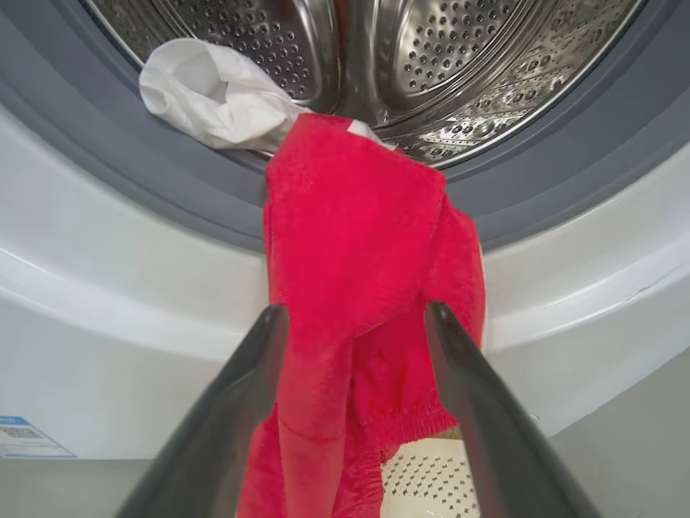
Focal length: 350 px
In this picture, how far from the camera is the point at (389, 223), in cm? 18.3
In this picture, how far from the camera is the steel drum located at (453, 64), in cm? 45.6
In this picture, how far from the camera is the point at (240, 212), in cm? 20.5
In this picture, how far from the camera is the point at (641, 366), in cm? 23.5
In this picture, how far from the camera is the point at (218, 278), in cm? 22.2
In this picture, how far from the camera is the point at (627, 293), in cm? 20.6
